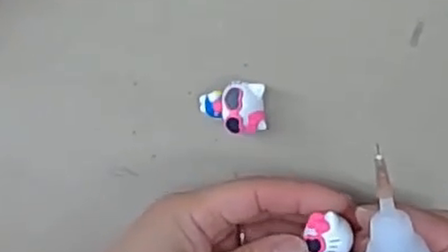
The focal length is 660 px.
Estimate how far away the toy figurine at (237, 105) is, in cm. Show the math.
Edges: (198, 108), (265, 108)
True size ≈ 3.5 cm
Apparent size = 265 − 198 = 67 px
Distance from the camera = focal length × true size / apparent size = 660 × 3.5 / 67 = 34.5 cm
